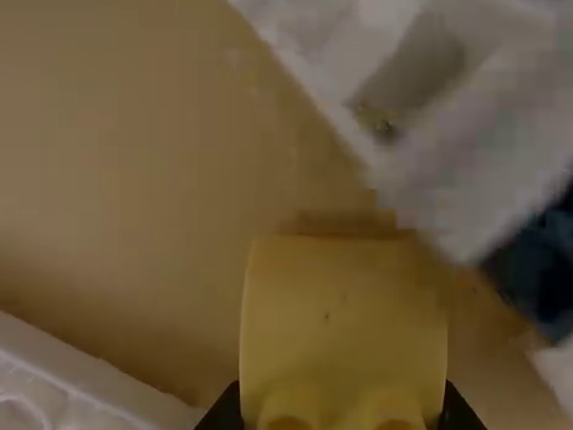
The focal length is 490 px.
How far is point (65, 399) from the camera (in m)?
0.091
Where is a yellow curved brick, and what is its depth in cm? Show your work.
Location: (343, 329)
Edges: (239, 374), (446, 374)
Size in pixels = 446 - 239 = 207 px
Real size ~ 3.2 cm
Distance from the camera = focal length * real size / size in pixels = 490 * 3.2 / 207 = 7.6 cm
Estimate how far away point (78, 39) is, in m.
0.085
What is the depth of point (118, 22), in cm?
8.4
